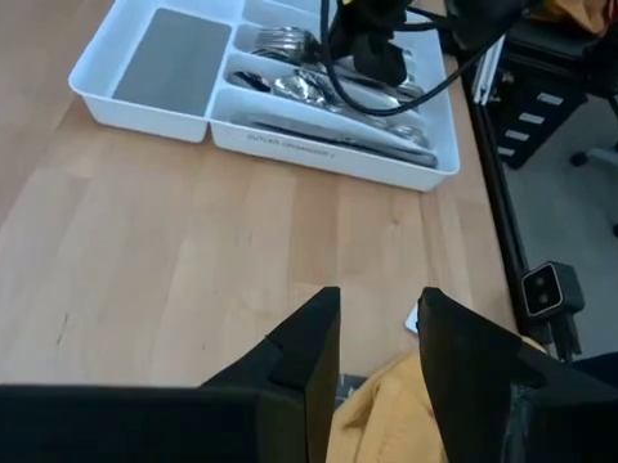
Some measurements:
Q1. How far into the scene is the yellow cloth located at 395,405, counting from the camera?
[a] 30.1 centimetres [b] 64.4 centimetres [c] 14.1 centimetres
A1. [a]

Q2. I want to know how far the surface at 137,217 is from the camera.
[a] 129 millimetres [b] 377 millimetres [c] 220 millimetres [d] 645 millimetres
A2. [b]

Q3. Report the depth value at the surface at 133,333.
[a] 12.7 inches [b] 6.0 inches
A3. [a]

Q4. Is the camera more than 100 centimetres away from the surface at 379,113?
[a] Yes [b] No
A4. [b]

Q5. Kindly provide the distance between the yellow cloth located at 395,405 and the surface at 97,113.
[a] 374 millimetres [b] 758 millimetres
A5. [a]

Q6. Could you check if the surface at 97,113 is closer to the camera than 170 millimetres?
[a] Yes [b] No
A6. [b]

